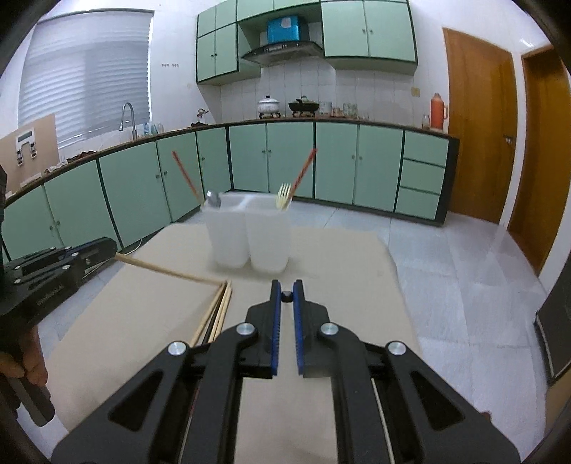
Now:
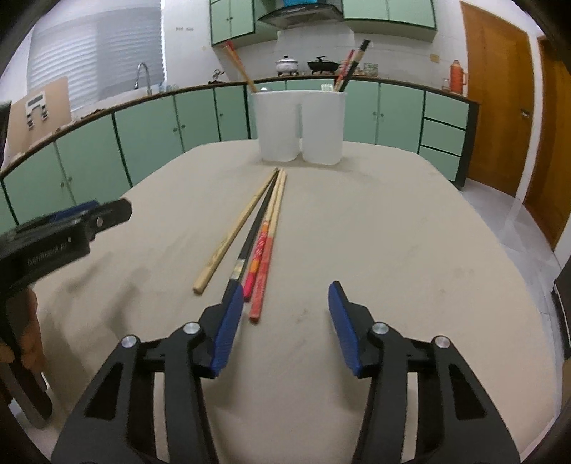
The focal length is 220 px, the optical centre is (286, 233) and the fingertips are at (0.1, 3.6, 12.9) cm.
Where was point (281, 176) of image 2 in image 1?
[227, 293]
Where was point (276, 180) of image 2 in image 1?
[223, 295]
